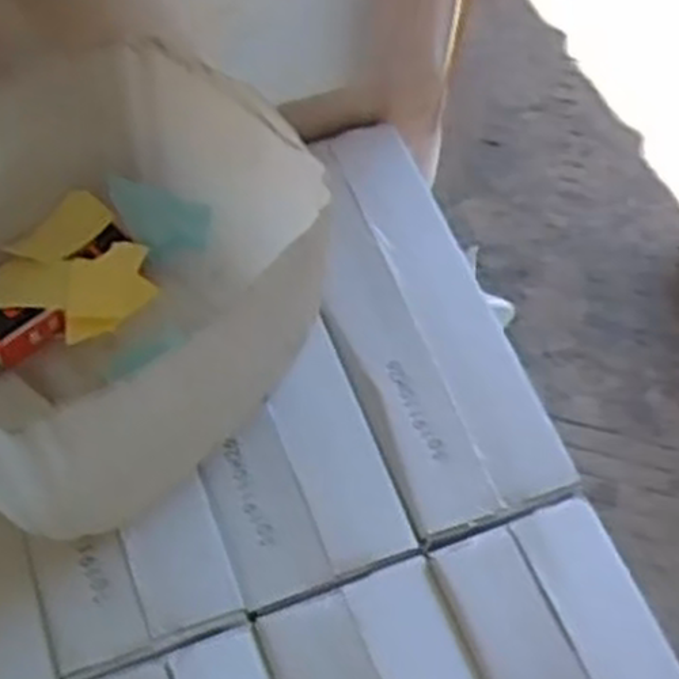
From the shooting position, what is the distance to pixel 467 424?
2.280 ft

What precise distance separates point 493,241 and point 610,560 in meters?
0.791

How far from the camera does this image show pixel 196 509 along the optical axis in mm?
652

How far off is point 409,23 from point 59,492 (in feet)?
1.370

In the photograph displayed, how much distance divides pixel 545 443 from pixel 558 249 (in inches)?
29.28

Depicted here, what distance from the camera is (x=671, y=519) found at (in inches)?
47.15

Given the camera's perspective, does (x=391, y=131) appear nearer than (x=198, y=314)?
No

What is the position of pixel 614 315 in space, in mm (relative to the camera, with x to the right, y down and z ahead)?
(340, -29, 1349)

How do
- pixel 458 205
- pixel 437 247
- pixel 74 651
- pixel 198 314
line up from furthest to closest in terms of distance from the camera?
pixel 458 205 > pixel 437 247 > pixel 198 314 > pixel 74 651

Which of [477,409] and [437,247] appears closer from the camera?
[477,409]

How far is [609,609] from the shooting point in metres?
0.638

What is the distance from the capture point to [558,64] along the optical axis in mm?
1627

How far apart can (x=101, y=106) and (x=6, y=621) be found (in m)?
0.307

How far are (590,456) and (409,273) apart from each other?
560mm

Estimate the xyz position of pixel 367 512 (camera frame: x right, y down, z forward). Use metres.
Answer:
(0.017, 0.105, 0.657)

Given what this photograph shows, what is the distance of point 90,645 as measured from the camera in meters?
0.605

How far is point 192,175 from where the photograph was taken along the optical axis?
0.659m

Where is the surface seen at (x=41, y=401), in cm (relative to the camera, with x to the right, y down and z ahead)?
(-18.3, 3.8, 66.1)

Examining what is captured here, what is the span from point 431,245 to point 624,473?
0.556 metres

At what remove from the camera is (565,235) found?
55.43 inches

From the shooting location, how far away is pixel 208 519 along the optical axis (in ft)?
2.132

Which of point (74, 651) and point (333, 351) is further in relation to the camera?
point (333, 351)

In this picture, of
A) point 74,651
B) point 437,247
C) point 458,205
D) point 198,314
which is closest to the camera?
point 74,651
